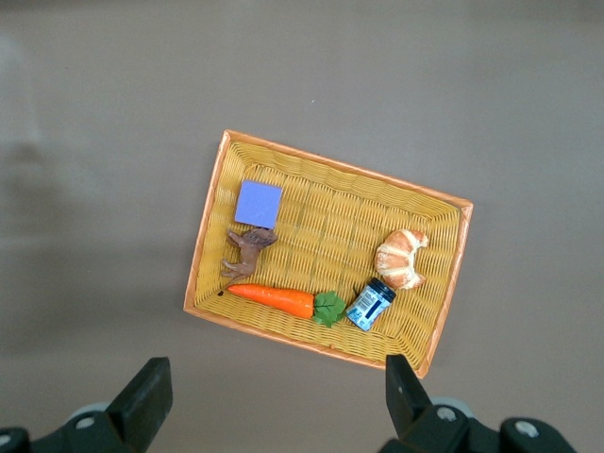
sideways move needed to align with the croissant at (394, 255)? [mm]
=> Approximately 153 mm to the right.
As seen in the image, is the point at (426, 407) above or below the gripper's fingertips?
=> In the image, the point at (426, 407) is below the gripper's fingertips.
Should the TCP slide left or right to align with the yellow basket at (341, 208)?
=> Right, I think.
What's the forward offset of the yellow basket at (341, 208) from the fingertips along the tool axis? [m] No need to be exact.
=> The yellow basket at (341, 208) is 0.44 m ahead.
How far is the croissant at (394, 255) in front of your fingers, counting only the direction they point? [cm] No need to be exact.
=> The croissant at (394, 255) is 39 cm ahead.
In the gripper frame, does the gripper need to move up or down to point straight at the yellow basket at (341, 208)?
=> The gripper should go up.
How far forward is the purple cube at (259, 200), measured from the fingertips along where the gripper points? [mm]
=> Approximately 375 mm.
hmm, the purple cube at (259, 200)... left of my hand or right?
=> Pretty sure it's left.
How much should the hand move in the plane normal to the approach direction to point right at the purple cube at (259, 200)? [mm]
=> The gripper should go 51 mm to the left and 57 mm up.
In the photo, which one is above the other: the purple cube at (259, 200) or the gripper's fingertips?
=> The purple cube at (259, 200) appears above the gripper's fingertips in the photo.
